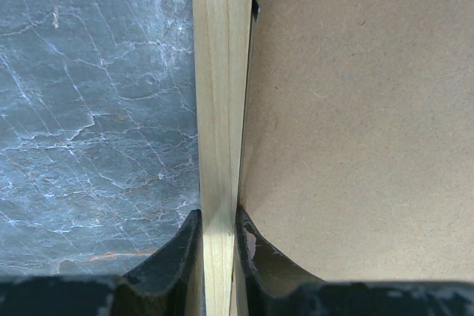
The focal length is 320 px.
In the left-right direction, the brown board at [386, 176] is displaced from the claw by 0.067 metres right.
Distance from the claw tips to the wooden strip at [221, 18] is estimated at 0.089 metres.
